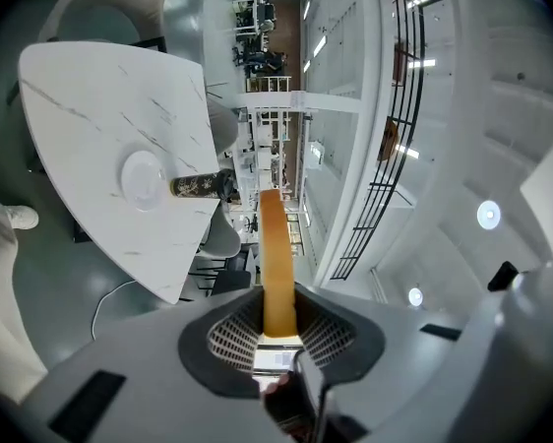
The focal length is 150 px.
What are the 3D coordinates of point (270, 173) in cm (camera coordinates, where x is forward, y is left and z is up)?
(248.0, 11.1, 82.7)

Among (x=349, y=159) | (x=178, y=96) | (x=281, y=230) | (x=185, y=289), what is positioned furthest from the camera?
(x=349, y=159)

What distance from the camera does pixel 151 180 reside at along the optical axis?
0.313 meters

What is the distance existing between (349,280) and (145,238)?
568.4 centimetres

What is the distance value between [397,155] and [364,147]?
89.5 centimetres

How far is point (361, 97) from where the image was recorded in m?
1.569

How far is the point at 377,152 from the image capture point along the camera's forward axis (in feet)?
6.522

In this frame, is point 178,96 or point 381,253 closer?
point 178,96

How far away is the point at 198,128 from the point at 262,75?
4742 mm

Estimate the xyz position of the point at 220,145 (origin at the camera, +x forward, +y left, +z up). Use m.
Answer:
(0.895, 0.378, 0.514)

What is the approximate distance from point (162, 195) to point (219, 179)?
0.183 meters

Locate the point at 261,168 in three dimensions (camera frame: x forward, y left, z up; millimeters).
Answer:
(2442, 263, 905)

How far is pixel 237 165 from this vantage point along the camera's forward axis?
2.533m

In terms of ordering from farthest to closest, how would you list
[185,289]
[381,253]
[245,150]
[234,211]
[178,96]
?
[381,253] → [234,211] → [245,150] → [185,289] → [178,96]

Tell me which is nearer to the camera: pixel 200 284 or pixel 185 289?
pixel 185 289

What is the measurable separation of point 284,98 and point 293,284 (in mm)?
2340

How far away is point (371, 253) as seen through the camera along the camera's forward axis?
4.062m

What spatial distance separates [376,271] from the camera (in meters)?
4.612

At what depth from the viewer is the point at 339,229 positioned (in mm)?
3125

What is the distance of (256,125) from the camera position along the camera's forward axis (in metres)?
2.028

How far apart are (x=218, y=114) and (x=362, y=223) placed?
140.62 inches

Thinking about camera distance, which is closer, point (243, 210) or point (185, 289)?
point (185, 289)

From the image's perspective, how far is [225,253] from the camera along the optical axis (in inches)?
40.07
